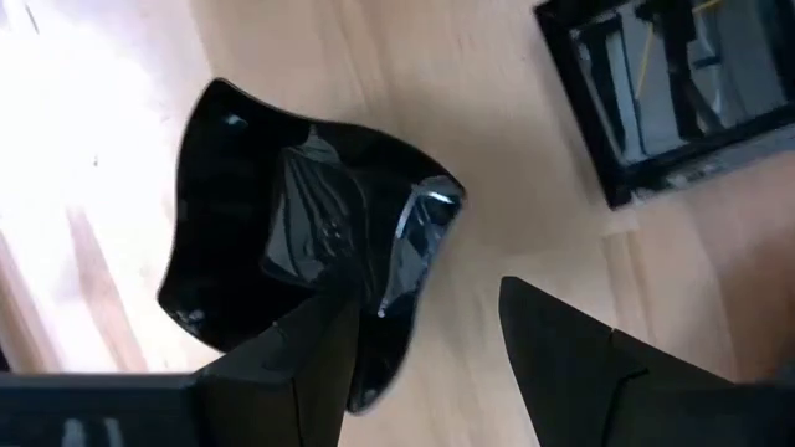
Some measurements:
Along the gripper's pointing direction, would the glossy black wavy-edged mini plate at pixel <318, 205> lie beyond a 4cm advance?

No

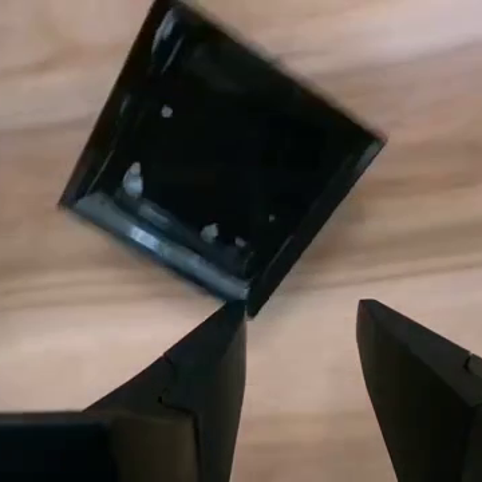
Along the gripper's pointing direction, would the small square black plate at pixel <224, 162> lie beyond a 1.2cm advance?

Yes

